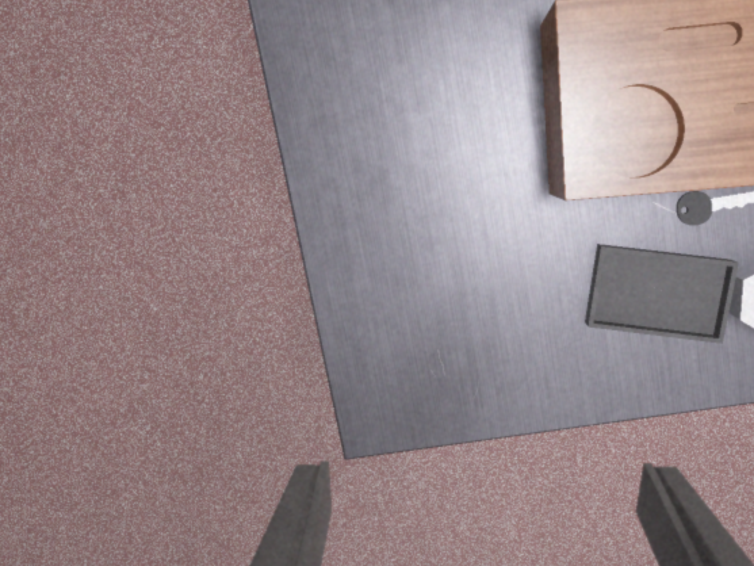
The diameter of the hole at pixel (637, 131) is 44 mm.
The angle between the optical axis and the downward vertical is 14 degrees.
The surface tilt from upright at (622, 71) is 90 degrees.
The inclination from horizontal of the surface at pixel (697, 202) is 0 degrees.
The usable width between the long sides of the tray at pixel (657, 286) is 42 mm.
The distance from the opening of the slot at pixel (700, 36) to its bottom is 6 mm.
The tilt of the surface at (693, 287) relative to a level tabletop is 0 degrees.
